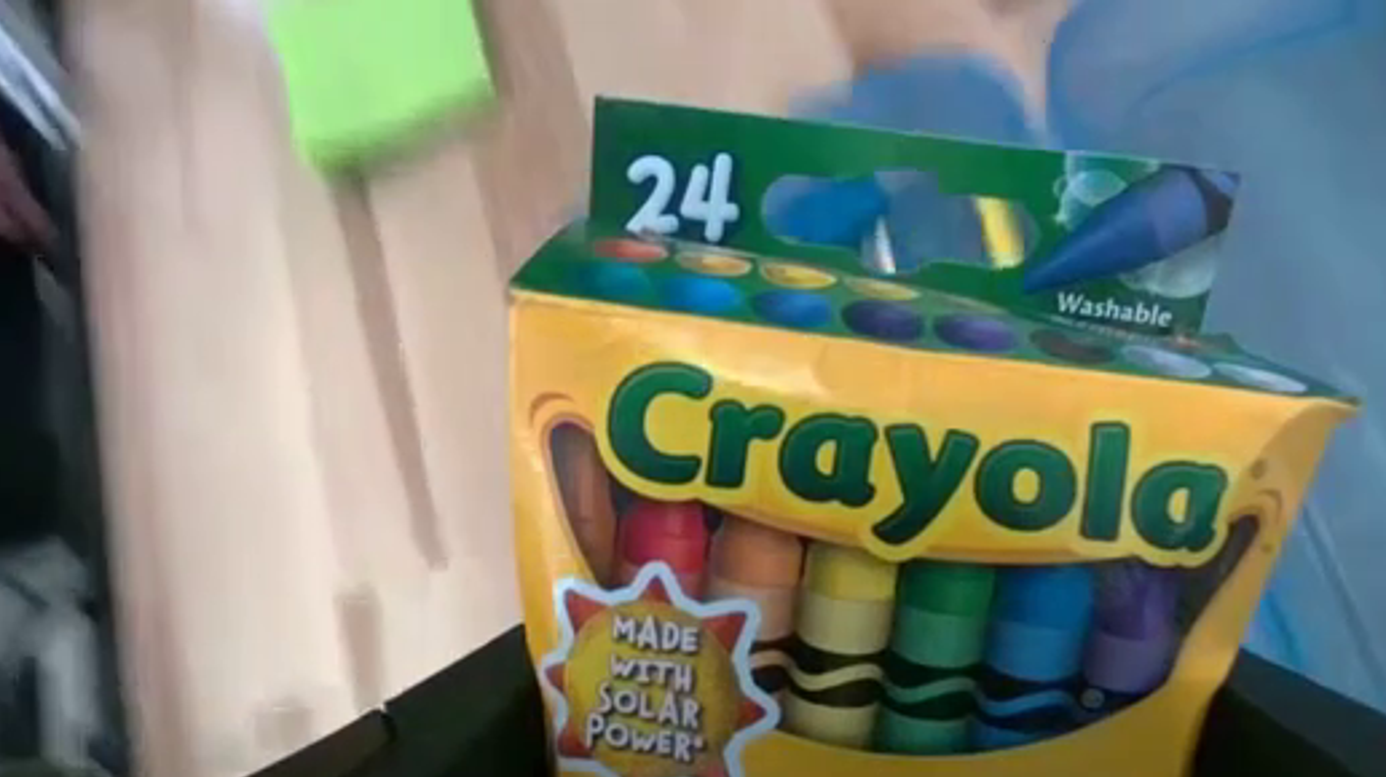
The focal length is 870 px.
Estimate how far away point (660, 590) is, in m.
0.073
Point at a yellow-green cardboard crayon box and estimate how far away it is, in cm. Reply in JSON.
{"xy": [837, 446], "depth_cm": 6.8}
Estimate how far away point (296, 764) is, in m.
0.063
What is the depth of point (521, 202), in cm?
30.8
